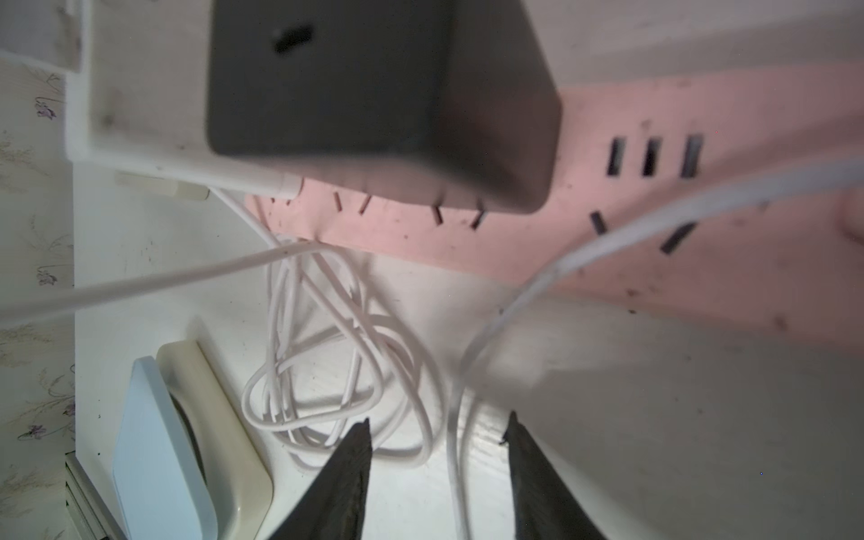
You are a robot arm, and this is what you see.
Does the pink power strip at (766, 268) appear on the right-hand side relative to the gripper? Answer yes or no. yes
